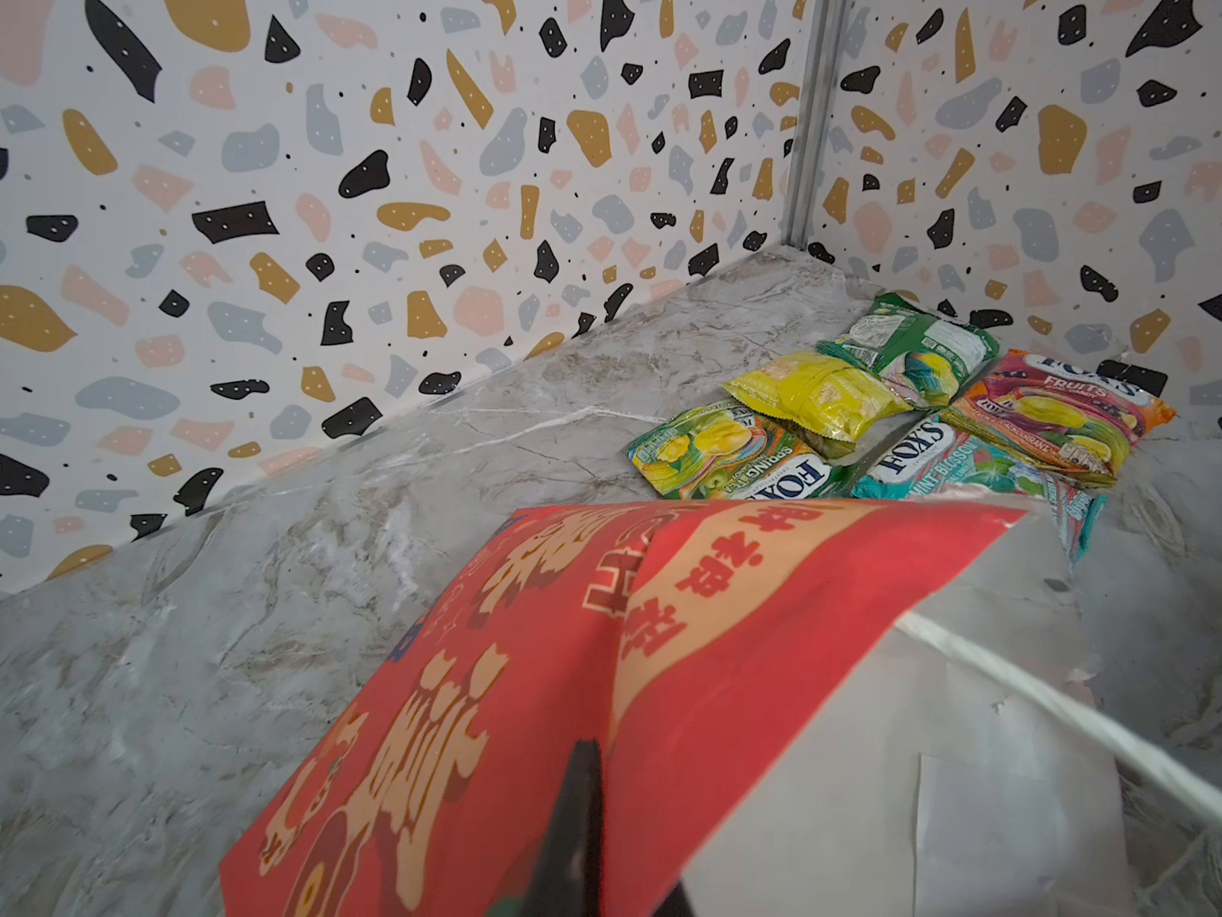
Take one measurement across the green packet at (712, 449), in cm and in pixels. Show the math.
Real span ≈ 15.9 cm
Edges: (626, 449), (812, 449)
Span in pixels = 812 − 626 = 186 px
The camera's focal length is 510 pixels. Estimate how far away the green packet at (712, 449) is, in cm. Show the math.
Distance = focal length × real span / span in pixels = 510 × 15.9 / 186 = 43.6 cm
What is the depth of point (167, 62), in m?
0.346
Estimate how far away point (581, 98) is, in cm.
50.7
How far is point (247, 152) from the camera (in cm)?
39.2
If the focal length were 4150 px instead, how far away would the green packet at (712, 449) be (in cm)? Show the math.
Distance = focal length × real span / span in pixels = 4150 × 15.9 / 186 = 354.8 cm
